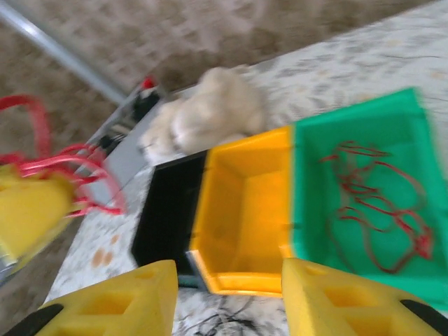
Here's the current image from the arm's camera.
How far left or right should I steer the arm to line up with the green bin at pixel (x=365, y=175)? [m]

Maybe 0.157 meters to the right.

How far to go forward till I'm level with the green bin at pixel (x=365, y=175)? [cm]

About 20.4 centimeters.

